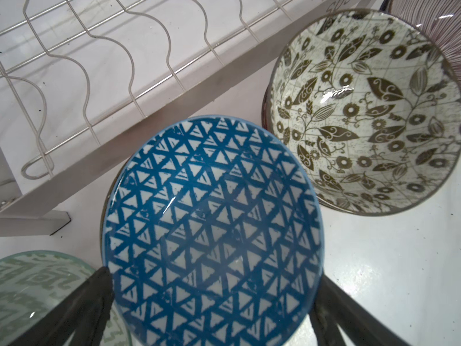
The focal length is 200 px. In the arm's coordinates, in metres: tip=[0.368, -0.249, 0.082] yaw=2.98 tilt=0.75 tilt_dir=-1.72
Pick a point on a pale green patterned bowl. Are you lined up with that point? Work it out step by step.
Pale green patterned bowl: pixel (11, 293)
Where the gripper would land if lowered vertically: (207, 257)
Offset right in the picture ≈ -0.131 m
Offset up in the picture ≈ -0.016 m
Picture right, in the arm's axes = (cos(yaw), sin(yaw)) = (cos(2.98), sin(2.98)) = (-0.987, 0.161)
Picture up, in the arm's axes = (-sin(yaw), cos(yaw)) = (-0.161, -0.987)
Move = offset right × picture right + offset up × picture up = -0.131 × (-0.987, 0.161) + (-0.016) × (-0.161, -0.987) = (0.132, -0.005) m
Target = tip + move = (0.368, -0.249) + (0.132, -0.005) = (0.500, -0.254) m
Distance to move = √(0.132² + (-0.005)²) = 0.132 m
Lined up (within 0.02 m)? 0.132 ≥ 0.02, so no
